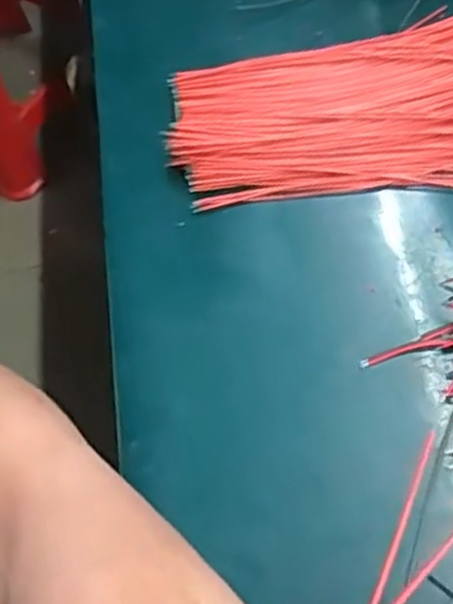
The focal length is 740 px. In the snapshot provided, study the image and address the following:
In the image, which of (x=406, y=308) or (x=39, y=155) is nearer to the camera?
(x=406, y=308)

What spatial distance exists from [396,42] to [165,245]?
0.592ft

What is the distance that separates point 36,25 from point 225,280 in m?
1.487

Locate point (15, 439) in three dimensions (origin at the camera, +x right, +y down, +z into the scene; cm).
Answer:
(-6.2, 4.0, 22.8)

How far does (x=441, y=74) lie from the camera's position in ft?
1.282

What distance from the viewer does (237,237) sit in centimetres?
36.4

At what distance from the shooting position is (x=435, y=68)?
39.4 cm

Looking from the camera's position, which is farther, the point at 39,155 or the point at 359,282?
the point at 39,155

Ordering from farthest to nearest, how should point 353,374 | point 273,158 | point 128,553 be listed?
point 273,158 → point 353,374 → point 128,553

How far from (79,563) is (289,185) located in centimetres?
23.5

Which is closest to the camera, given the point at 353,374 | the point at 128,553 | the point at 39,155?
the point at 128,553

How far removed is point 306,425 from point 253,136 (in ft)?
0.496

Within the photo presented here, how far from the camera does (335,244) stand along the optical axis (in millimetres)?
356

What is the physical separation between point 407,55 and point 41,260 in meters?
1.019

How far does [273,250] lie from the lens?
35.9cm

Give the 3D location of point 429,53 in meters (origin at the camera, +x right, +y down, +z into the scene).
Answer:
(0.114, -0.139, 0.399)

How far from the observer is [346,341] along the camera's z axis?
0.330 m

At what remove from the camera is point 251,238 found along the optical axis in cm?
36.4

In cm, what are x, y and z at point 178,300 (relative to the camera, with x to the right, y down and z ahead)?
(-2.2, -0.1, 35.0)

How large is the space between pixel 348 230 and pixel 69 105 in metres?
1.027

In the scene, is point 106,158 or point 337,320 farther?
point 106,158

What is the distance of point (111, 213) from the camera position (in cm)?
37.5

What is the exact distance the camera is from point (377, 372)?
0.320 m
